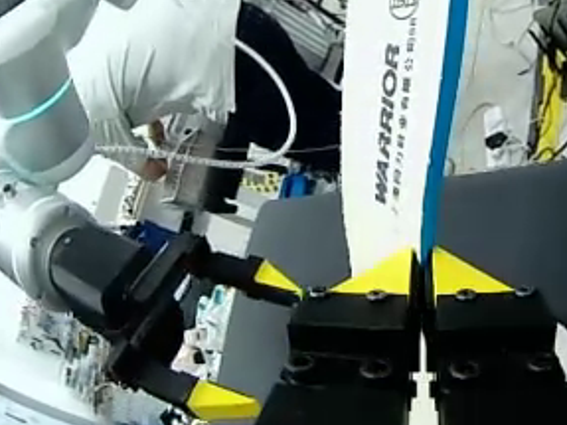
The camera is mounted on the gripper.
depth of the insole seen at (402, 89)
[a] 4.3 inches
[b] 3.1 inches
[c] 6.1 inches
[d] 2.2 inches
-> a
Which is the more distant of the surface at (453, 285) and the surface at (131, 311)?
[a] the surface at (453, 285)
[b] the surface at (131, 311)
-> b
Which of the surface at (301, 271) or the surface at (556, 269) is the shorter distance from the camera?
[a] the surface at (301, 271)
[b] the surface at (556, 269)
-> b
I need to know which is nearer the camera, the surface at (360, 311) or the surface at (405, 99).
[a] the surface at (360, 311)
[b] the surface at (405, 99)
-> a
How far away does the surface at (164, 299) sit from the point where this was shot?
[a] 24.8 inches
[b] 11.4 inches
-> b
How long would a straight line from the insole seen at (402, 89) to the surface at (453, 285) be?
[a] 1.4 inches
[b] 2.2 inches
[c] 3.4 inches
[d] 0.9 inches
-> b
